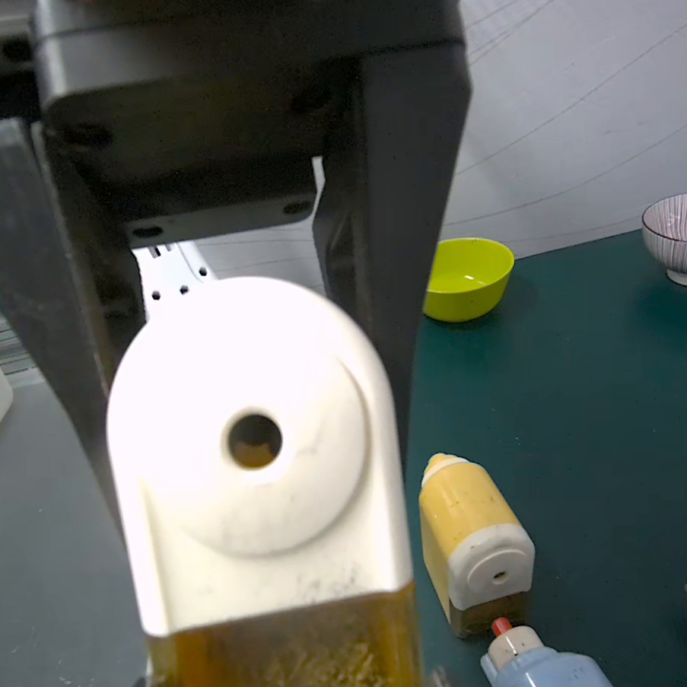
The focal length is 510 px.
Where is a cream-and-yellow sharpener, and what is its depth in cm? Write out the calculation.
Pixel: (252, 429)
Edges: (129, 558), (403, 507)
Apparent size = √((403 - 129)² + (558 - 507)²) = 279 px
Physical size ≈ 4.4 cm
Depth = focal length × physical size / apparent size = 510 × 4.4 / 279 = 8.0 cm
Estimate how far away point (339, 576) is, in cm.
8.3
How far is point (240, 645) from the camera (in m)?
0.083
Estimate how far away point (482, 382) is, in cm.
49.7
